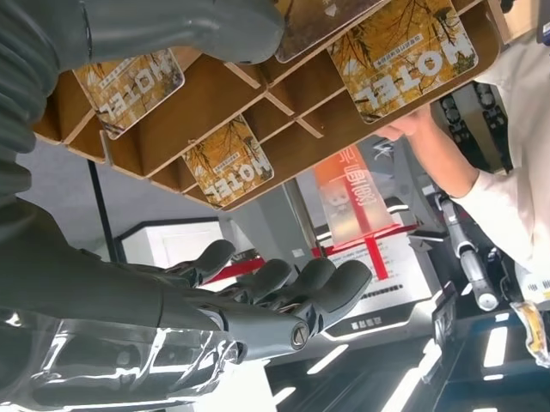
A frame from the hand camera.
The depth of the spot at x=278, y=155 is 242 millimeters.
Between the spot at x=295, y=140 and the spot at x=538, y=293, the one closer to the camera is the spot at x=295, y=140.
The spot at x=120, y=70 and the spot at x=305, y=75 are 92 millimeters apart.
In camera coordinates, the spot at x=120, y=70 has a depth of 171 millimeters.
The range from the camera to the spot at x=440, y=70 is 162 millimeters.
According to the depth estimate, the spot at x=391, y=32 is 167 millimeters from the camera.
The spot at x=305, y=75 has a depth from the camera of 200 millimeters.
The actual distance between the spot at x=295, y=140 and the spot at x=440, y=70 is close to 96 millimeters.
